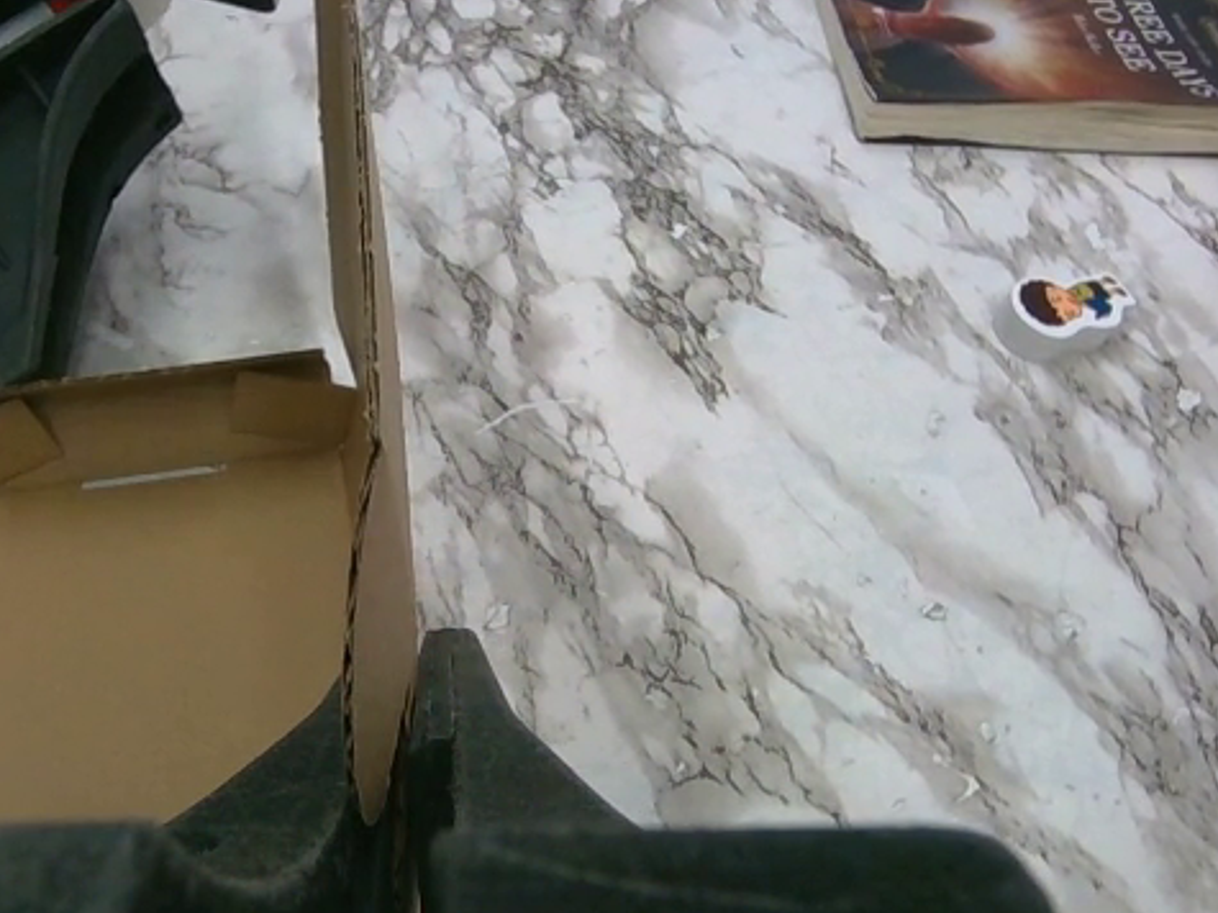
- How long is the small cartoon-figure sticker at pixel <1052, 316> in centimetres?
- 4.7 cm.
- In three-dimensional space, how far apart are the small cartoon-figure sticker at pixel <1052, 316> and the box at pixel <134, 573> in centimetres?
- 34.6 cm.
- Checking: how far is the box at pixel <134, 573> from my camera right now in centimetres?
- 31.6 cm.
